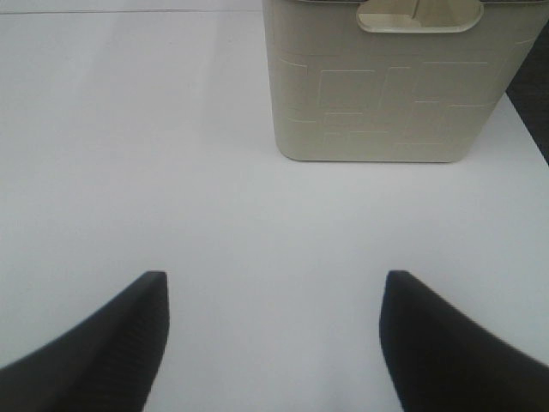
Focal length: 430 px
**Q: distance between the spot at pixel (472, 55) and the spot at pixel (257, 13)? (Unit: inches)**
About 16.2 in.

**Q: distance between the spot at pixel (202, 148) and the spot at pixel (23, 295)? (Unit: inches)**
About 8.8 in.

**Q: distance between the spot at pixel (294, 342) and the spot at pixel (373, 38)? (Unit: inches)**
About 10.0 in.

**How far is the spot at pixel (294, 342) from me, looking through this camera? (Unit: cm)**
Depth: 35.9 cm.

